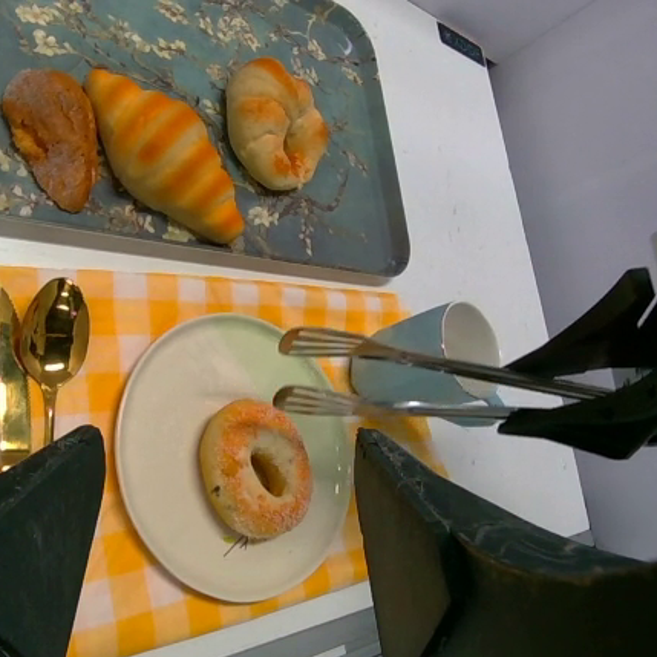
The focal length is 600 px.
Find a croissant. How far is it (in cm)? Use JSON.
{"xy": [163, 156], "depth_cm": 41.6}
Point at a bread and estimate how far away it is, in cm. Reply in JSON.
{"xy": [279, 134], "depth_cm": 50.4}
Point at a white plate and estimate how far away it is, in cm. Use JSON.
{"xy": [215, 360], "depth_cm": 45.3}
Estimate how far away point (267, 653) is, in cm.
43.8
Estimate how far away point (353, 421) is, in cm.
53.2
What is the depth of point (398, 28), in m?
0.740
